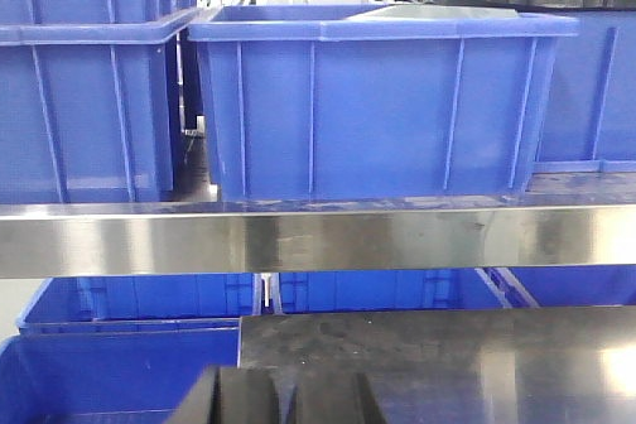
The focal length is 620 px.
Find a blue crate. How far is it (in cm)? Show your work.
Pixel: (393, 106)
Edge pixels: (203, 103), (545, 100)
Apparent span = sqrt((545 - 203)^2 + (103 - 100)^2) = 342 px
Real span: about 32.4 cm
Distance from the camera = focal length * real span / apparent span = 620 * 32.4 / 342 = 58.7 cm
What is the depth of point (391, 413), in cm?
46.2
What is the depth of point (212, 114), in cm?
59.7
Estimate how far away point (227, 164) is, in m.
0.61
